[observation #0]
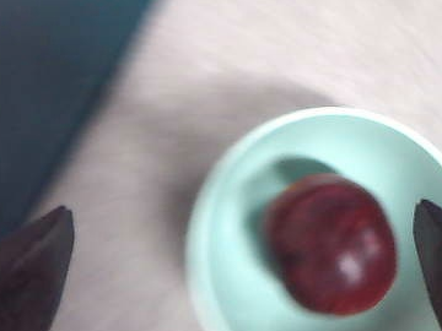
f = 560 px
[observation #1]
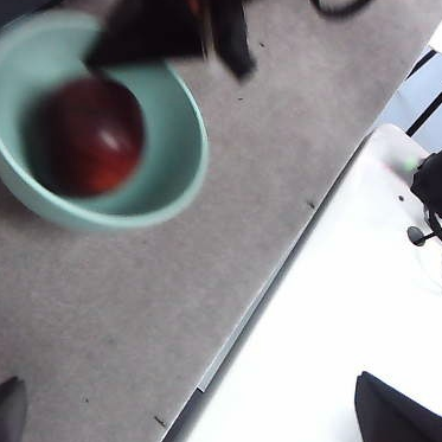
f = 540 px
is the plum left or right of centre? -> left
